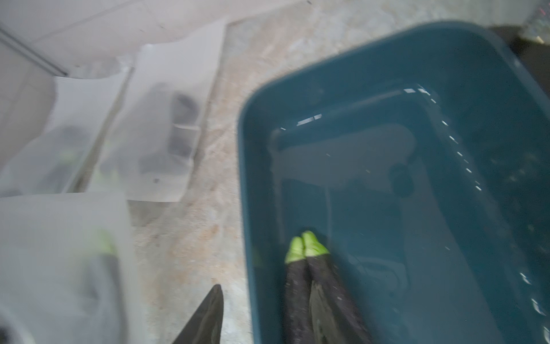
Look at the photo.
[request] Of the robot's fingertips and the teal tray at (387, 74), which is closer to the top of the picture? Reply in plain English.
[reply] The teal tray at (387, 74) is closer to the top edge than the robot's fingertips.
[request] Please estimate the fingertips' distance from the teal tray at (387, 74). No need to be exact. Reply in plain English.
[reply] The gap is 0.26 m.
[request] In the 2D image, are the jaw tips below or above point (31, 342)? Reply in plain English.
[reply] The jaw tips appear above point (31, 342) in the 2D image.
